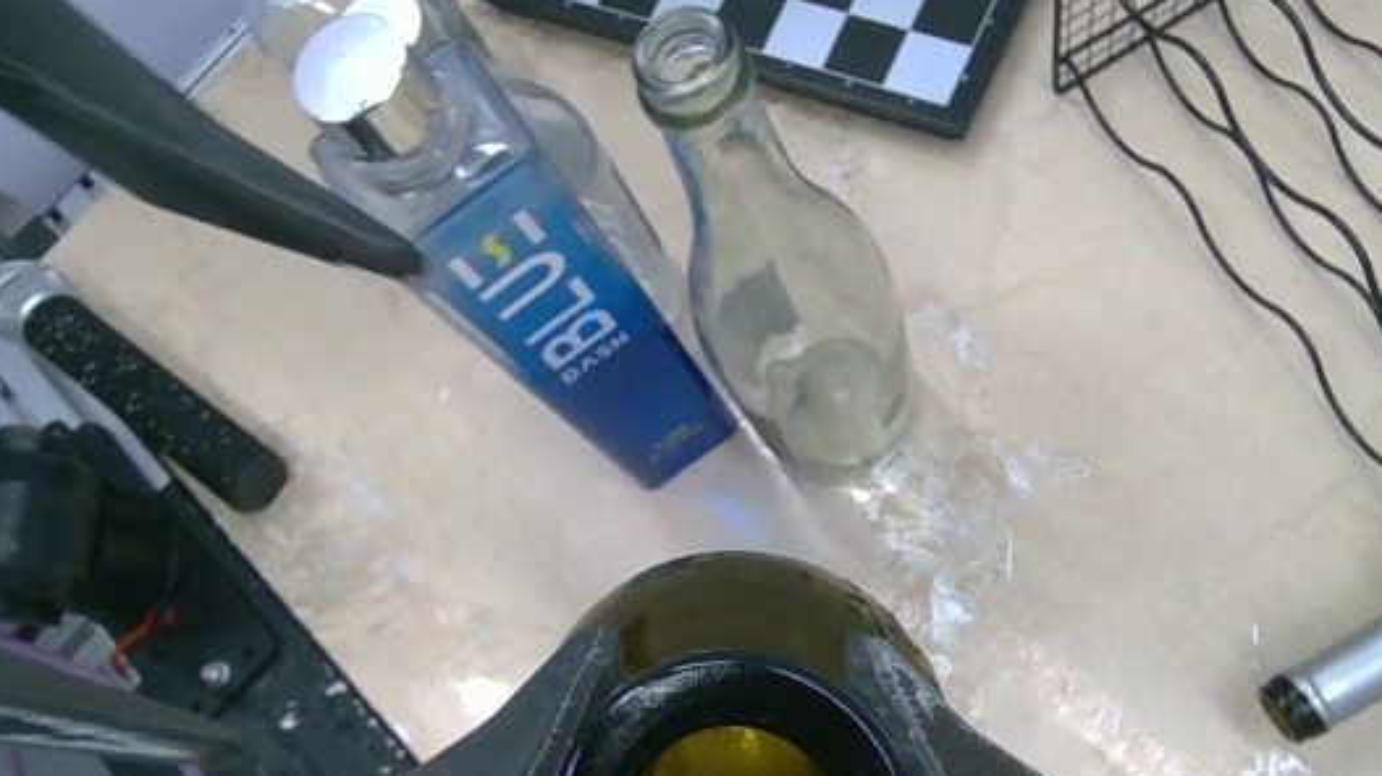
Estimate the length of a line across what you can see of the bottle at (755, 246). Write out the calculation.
Real size ≈ 5.9 cm
Edge pixels: (689, 280), (839, 205)
Size in pixels = √((839 − 689)² + (280 − 205)²) = 168 px
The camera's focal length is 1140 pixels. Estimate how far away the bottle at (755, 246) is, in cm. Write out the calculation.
Depth = focal length × real size / size in pixels = 1140 × 5.9 / 168 = 40.0 cm
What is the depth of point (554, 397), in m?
0.453
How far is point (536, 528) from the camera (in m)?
0.603
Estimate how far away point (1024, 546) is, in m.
0.546
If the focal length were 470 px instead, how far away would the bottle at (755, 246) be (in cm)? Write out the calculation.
Depth = focal length × real size / size in pixels = 470 × 5.9 / 168 = 16.5 cm
